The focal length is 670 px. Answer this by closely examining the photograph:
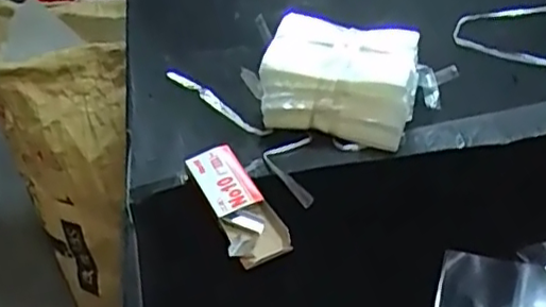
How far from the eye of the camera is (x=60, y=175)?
3.065 ft

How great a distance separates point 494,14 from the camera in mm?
519

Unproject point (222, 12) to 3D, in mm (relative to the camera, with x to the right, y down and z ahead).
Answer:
(-42, -117, 553)

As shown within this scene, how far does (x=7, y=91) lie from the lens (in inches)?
34.70

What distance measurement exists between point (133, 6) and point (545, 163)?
344 mm

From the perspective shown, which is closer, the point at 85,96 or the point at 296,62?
the point at 296,62

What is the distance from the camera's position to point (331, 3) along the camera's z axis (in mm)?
573

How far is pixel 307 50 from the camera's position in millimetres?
433

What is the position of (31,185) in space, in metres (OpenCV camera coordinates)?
(-0.366, 0.048, 1.026)

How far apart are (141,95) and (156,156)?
0.067m

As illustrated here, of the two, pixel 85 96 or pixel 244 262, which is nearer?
pixel 244 262

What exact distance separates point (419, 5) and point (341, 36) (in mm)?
140

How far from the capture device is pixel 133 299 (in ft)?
1.182

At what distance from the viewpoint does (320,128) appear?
437 millimetres

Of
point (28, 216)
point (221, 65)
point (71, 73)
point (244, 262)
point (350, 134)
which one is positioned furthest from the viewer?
point (28, 216)

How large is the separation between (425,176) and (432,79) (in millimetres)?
84

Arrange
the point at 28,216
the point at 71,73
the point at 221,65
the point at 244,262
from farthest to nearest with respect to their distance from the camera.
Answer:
the point at 28,216 → the point at 71,73 → the point at 221,65 → the point at 244,262

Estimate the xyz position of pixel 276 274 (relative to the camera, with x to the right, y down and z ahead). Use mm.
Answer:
(2, 66, 364)

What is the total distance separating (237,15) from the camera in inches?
21.60

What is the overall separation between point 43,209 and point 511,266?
0.829 meters

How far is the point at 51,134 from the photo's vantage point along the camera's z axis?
881 millimetres

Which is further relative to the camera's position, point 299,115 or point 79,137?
point 79,137

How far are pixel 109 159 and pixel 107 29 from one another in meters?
0.251
